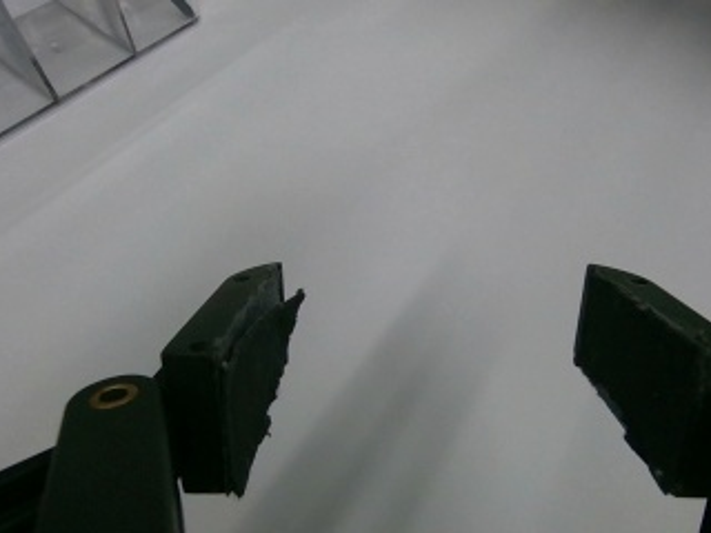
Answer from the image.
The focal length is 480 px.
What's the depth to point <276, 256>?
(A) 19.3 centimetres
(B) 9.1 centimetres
A
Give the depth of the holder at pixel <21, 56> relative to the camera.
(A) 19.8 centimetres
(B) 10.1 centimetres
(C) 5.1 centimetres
A
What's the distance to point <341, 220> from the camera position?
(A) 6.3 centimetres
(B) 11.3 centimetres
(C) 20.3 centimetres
C
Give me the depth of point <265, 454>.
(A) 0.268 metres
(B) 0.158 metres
B
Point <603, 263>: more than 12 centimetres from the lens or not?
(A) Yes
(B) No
A
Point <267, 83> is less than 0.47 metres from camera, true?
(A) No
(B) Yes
B
